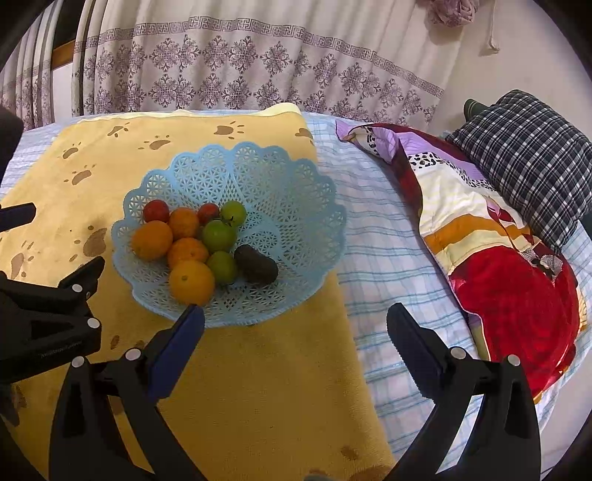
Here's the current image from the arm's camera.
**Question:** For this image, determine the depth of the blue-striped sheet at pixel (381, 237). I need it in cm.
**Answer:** ~27.0 centimeters.

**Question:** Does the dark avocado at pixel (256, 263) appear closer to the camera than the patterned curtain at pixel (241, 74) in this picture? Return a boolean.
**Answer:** True

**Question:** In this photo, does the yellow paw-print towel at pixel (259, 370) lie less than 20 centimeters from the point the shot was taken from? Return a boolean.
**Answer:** True

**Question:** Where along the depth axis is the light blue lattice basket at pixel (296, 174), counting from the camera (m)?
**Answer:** ~0.245 meters.

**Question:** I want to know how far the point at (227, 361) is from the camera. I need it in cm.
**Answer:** ~14.4 centimeters.

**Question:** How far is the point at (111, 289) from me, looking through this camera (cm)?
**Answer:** ~15.7 centimeters.

